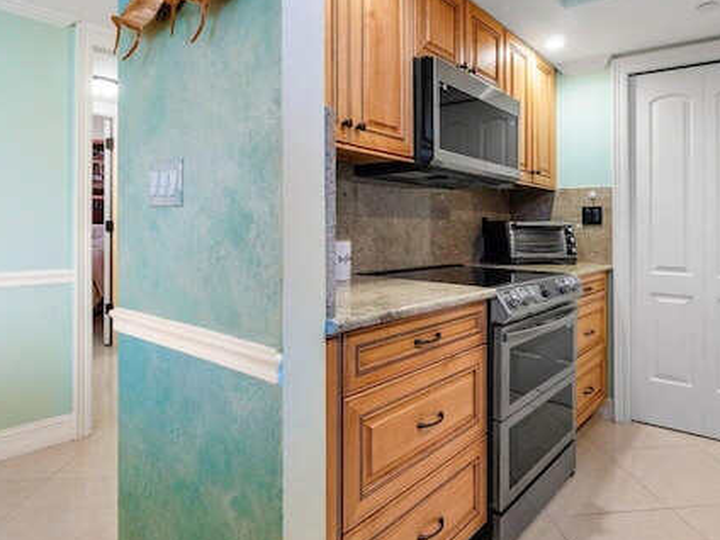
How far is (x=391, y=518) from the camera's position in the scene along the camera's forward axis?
1.42 m

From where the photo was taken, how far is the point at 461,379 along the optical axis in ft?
5.30

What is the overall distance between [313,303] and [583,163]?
255 centimetres

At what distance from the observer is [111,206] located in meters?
5.12

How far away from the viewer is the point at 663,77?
8.87ft

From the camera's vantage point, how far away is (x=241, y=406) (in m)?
1.23

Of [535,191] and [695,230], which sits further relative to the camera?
[535,191]

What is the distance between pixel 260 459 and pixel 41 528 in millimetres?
1495

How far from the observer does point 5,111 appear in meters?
2.70

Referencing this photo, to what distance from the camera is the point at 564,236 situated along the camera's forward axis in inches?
114

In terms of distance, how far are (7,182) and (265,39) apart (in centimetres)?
227

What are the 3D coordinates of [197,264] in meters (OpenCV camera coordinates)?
(-0.41, -0.02, 1.35)

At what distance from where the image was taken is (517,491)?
6.08 ft

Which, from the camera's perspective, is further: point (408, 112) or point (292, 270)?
point (408, 112)

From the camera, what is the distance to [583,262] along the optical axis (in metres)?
3.03

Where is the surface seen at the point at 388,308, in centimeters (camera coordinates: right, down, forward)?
(8, 10, 134)

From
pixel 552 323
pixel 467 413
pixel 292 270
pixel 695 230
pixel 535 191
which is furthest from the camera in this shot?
pixel 535 191

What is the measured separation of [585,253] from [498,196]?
681 millimetres

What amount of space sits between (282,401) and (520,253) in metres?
2.09

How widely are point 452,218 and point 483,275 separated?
0.71m

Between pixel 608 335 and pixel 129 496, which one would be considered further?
pixel 608 335

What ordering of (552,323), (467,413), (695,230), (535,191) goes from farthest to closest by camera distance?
(535,191)
(695,230)
(552,323)
(467,413)

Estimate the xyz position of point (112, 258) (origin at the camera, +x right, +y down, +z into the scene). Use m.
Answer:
(-2.35, -0.13, 5.10)
